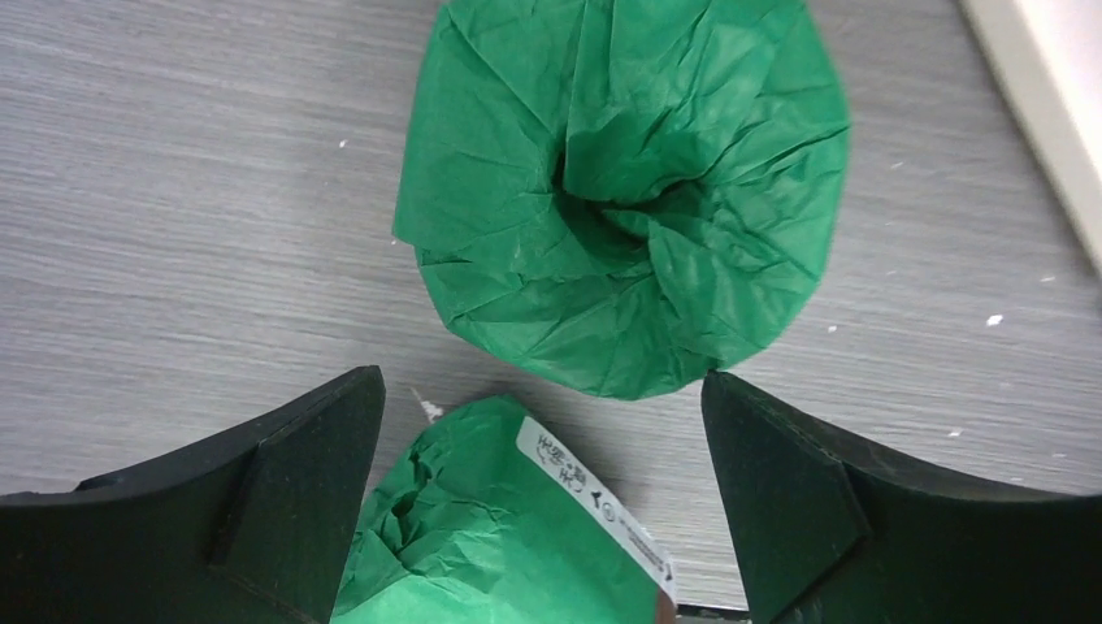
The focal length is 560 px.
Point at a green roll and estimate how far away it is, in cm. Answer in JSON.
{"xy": [629, 142], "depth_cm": 12.8}
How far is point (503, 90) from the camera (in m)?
0.12
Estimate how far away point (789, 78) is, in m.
0.13
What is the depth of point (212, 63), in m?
0.22
